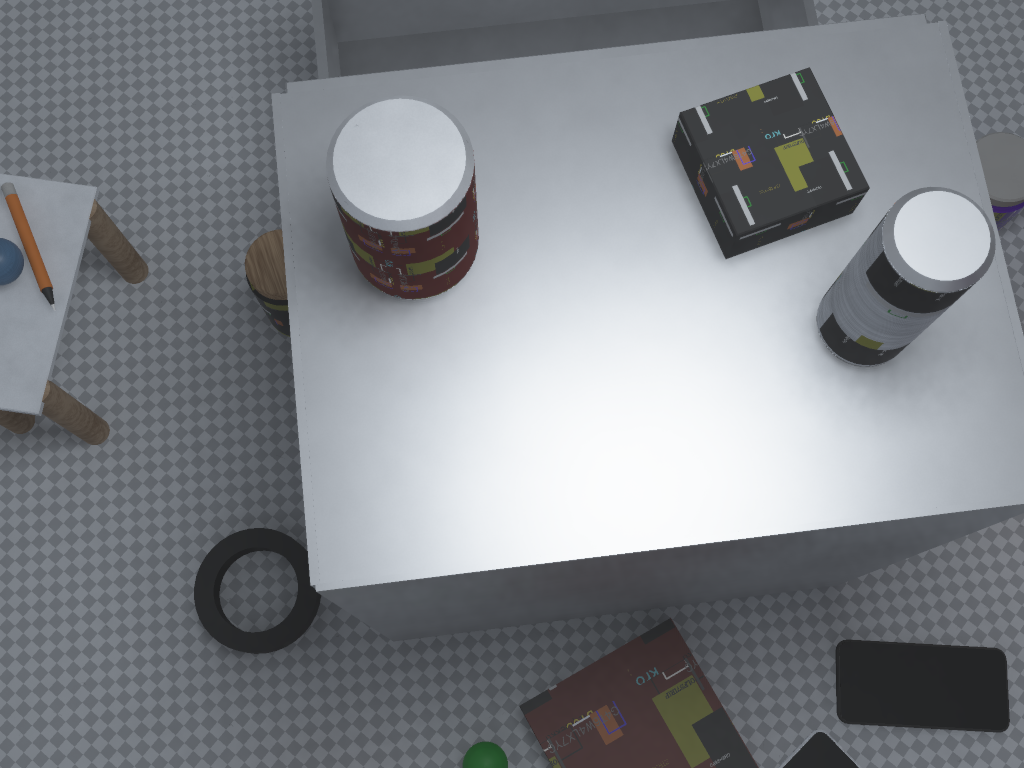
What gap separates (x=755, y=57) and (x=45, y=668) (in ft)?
2.67

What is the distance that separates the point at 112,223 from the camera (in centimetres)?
108.8

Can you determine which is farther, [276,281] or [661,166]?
[276,281]

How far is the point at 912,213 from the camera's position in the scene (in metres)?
0.57

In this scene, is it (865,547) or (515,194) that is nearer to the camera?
(515,194)

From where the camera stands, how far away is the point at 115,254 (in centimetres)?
111.9

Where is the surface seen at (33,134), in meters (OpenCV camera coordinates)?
(-0.487, -0.254, 1.234)

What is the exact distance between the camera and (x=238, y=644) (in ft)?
3.54

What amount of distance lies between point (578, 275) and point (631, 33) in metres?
0.46

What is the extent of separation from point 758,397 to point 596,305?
106 millimetres

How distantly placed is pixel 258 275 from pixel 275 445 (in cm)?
17.6

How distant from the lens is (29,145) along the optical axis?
123.1 centimetres

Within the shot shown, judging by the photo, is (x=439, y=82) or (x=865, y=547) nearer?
(x=439, y=82)

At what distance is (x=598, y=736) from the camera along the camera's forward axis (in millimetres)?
1050

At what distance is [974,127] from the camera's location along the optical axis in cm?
124.1

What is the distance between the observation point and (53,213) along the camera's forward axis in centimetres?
104.2

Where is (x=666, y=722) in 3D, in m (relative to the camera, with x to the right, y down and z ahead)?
(0.134, 0.294, 1.053)
